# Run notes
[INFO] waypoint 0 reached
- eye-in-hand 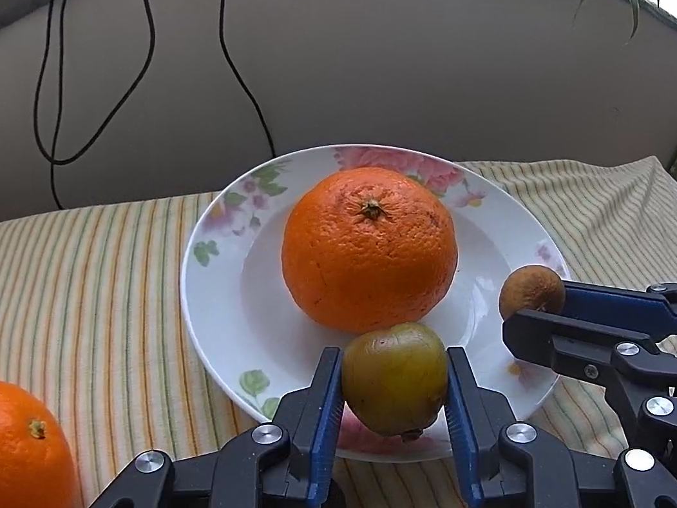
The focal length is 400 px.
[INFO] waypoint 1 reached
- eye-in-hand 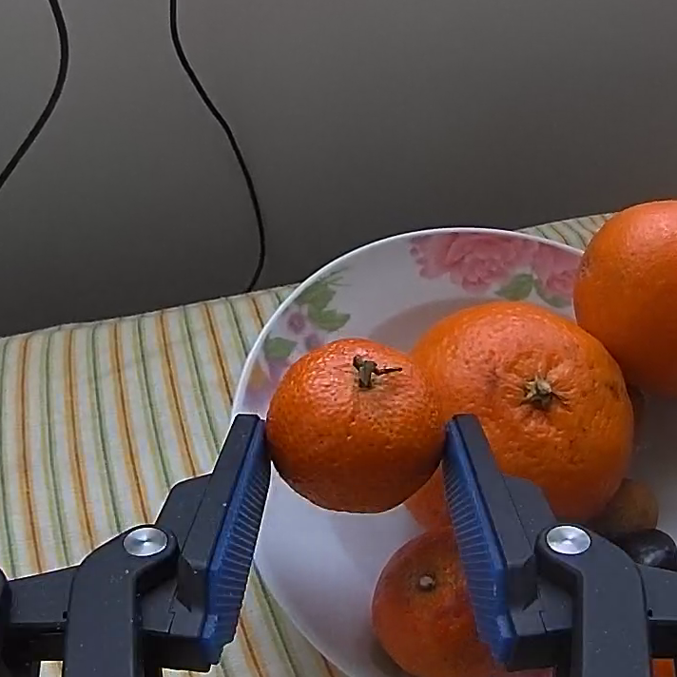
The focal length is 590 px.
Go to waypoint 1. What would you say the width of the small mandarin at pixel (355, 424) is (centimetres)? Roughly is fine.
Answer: 3 centimetres.
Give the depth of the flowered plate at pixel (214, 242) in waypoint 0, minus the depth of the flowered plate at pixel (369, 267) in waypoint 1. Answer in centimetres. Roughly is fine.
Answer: -4 centimetres.
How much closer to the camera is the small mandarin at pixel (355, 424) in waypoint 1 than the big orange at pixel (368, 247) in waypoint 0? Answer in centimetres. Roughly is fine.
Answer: 3 centimetres.
